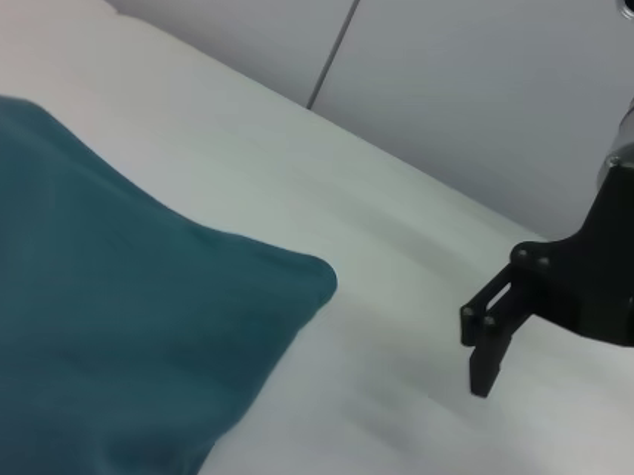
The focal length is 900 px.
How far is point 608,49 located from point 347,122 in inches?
9.87

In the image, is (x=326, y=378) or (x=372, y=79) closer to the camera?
(x=326, y=378)

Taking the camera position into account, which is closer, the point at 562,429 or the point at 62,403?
the point at 62,403

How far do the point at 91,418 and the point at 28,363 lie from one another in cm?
3.8

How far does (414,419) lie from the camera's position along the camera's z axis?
0.455 m

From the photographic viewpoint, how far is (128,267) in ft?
1.499

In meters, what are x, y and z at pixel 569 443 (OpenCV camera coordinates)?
(0.141, 0.115, 0.506)

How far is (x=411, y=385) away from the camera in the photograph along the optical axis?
485 millimetres

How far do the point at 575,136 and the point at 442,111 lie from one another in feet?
0.411

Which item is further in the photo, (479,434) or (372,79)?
(372,79)

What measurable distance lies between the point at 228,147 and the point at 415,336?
0.233 m

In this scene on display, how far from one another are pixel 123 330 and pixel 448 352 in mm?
211

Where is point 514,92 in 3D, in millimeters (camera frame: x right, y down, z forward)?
(184, -135, 839)

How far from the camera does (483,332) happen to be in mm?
404

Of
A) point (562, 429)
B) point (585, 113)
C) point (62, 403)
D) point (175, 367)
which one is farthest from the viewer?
point (585, 113)

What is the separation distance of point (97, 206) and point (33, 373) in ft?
0.559

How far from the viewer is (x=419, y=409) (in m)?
0.467

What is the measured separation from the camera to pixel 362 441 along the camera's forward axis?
418mm

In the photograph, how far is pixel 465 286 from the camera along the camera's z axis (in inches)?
25.44

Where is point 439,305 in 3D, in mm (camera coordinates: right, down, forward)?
(81, 45, 596)

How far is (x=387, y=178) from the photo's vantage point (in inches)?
31.21

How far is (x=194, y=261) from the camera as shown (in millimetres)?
481

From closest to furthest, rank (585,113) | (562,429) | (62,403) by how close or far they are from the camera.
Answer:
(62,403)
(562,429)
(585,113)
